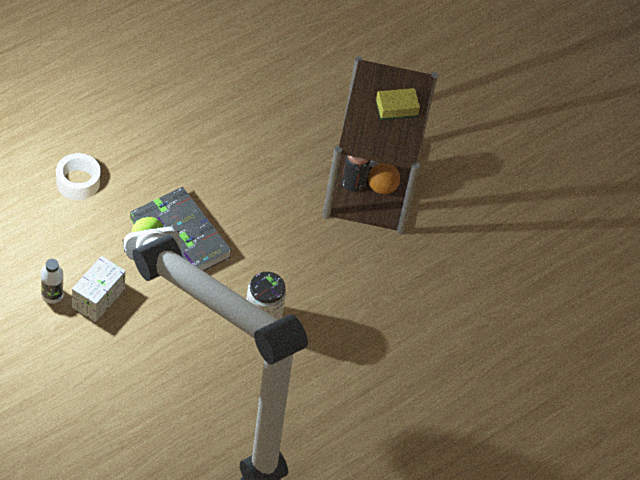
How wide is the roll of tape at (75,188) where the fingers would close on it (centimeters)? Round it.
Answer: 10 cm wide.
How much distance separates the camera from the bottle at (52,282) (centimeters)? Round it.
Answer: About 480 cm.
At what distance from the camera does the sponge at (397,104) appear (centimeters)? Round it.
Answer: It's 492 cm away.
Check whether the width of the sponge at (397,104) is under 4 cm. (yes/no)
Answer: no
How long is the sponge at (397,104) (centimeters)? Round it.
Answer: I'd guess 10 cm.
